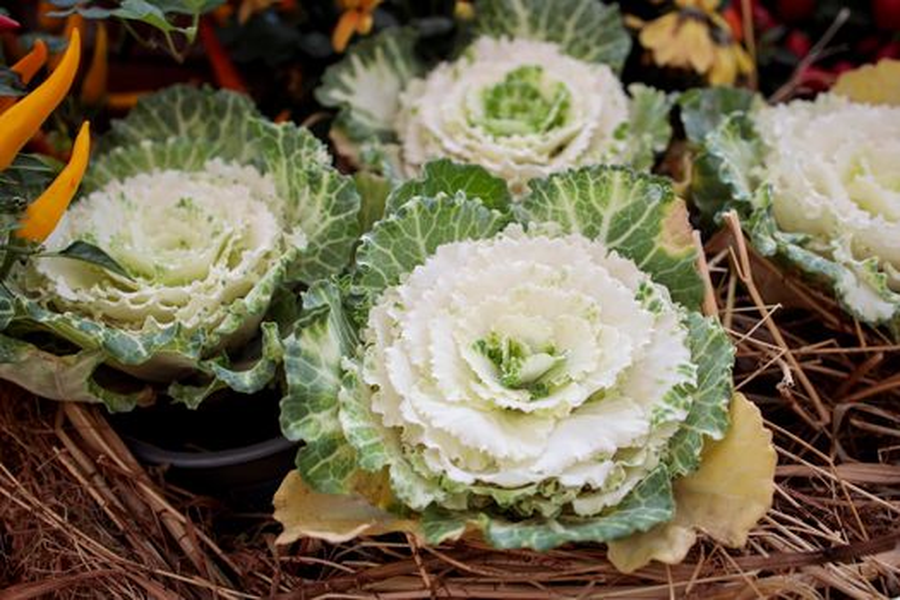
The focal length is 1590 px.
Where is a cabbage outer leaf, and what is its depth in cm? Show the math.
Location: (624, 222)
Edges: (535, 180), (702, 282)
Span in pixels = √((702 − 535)² + (282 − 180)²) = 196 px
True span ≈ 11.3 cm
Depth = focal length × true span / span in pixels = 1590 × 11.3 / 196 = 91.7 cm
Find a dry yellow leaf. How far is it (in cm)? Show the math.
Location: (330, 515)
Edges: (273, 503), (417, 528)
Span in pixels = √((417 − 273)² + (528 − 503)²) = 146 px
True span ≈ 7.8 cm
Depth = focal length × true span / span in pixels = 1590 × 7.8 / 146 = 84.9 cm
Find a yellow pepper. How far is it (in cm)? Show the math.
Location: (57, 192)
Edges: (30, 240), (90, 124)
Span in pixels = √((90 − 30)² + (240 − 124)²) = 131 px
True span ≈ 7.4 cm
Depth = focal length × true span / span in pixels = 1590 × 7.4 / 131 = 89.8 cm
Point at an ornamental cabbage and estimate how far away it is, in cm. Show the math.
Location: (506, 366)
Edges: (290, 438), (698, 304)
Span in pixels = √((698 − 290)² + (438 − 304)²) = 429 px
True span ≈ 23.0 cm
Depth = focal length × true span / span in pixels = 1590 × 23.0 / 429 = 85.2 cm
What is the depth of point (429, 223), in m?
0.905
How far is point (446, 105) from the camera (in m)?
1.078
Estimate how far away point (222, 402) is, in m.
0.995
